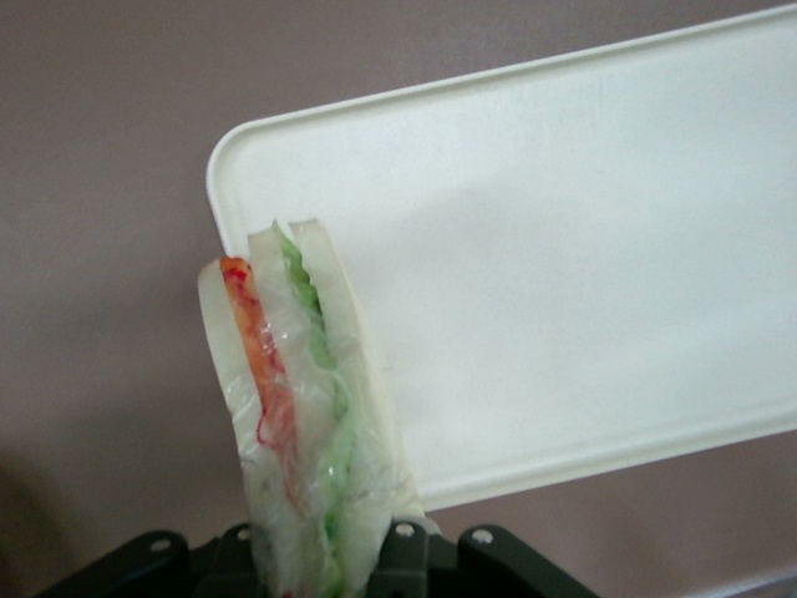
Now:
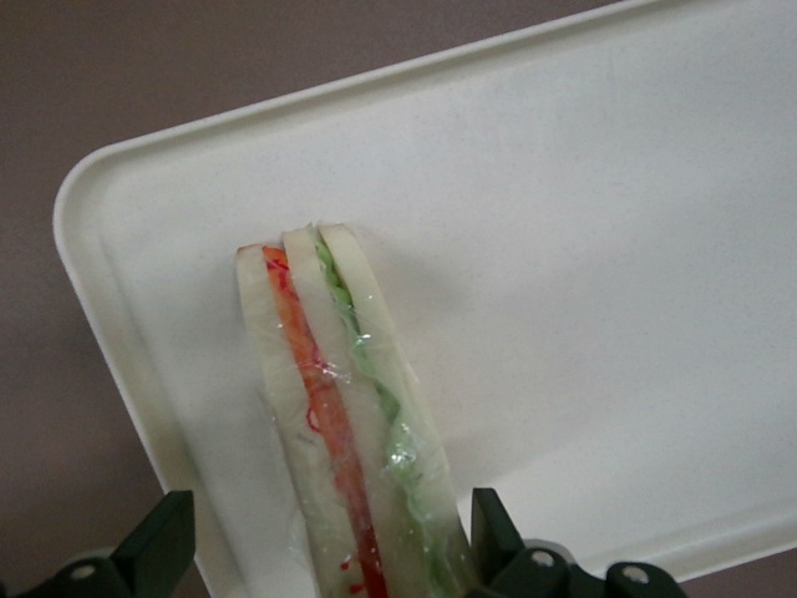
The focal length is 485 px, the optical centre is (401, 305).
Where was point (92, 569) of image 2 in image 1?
on the gripper
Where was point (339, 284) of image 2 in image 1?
moved
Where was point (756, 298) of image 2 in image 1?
[694, 262]
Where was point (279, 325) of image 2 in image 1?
moved
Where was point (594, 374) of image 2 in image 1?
[573, 309]
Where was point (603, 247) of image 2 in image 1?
[585, 217]
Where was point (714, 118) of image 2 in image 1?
[672, 129]
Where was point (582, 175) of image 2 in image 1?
[574, 163]
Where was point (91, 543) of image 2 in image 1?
[207, 405]
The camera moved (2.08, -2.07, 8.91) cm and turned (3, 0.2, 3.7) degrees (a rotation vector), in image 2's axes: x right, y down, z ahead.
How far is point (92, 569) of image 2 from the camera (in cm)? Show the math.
In image 1: it moves with the camera, so can't triangulate
Depth ≈ 9.9 cm
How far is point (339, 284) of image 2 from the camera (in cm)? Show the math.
In image 1: it moved, so can't triangulate
Depth ≈ 16.3 cm
